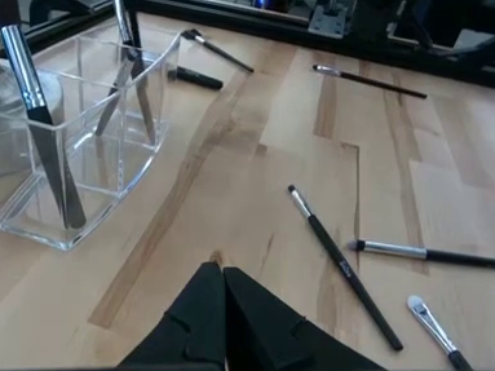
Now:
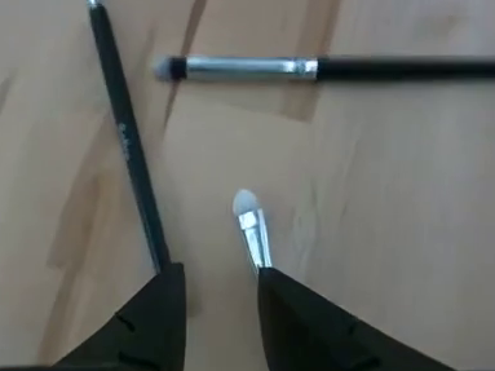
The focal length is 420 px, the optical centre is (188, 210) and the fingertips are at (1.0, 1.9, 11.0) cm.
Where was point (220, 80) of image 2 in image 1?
[379, 253]
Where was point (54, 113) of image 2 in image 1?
[300, 255]
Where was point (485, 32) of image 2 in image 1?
[492, 253]
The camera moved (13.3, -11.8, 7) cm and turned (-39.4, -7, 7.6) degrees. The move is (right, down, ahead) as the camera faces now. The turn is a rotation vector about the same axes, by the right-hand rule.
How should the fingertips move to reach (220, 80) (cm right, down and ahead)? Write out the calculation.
In image 1: (379, 253)
Lens distortion: small
With the camera's turn undone = (379, 253) rotated by (39.4, 7, -7.6) degrees = (483, -121)
Parallax in x = 483 − 220 = 263 px
Pixels from centre = 483 − 188 = 295 px
Depth = (focal length × move right − pixels from centre × move ahead) ÷ parallax = (420 × 13.3 − 295 × 7) ÷ 263 = (5586 − 2065) ÷ 263 = 3521 ÷ 263 = 13.4 cm
Right of the camera = (x − centre x) × depth ÷ focal length = (220 − 188) × 13.4 ÷ 420 = 1.0 cm
Down from the camera = (y − centre y) × depth ÷ focal length = (80 − 210) × 13.4 ÷ 420 = -4.1 cm
Offset = (right, down, depth) − fingertips = (1.0, -4.1, 13.4) − (1.0, 1.9, 11.0) = (0.0, -6.0, 2.4) cm
Between the fingers? no
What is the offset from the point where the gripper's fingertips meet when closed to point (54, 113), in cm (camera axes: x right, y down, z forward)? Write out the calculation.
In image 1: (300, 255)
Lens distortion: small
With the camera's turn undone = (300, 255) rotated by (39.4, 7, -7.6) degrees = (373, -97)
Parallax in x = 373 − 54 = 319 px
Pixels from centre = 373 − 188 = 185 px
Depth = (focal length × move right − pixels from centre × move ahead) ÷ parallax = (420 × 13.3 − 185 × 7) ÷ 319 = (5586 − 1295) ÷ 319 = 4291 ÷ 319 = 13.5 cm
Right of the camera = (x − centre x) × depth ÷ focal length = (54 − 188) × 13.5 ÷ 420 = -4.3 cm
Down from the camera = (y − centre y) × depth ÷ focal length = (113 − 210) × 13.5 ÷ 420 = -3.1 cm
Offset = (right, down, depth) − fingertips = (-4.3, -3.1, 13.5) − (1.0, 1.9, 11.0) = (-5.3, -5.0, 2.5) cm
Between the fingers? no
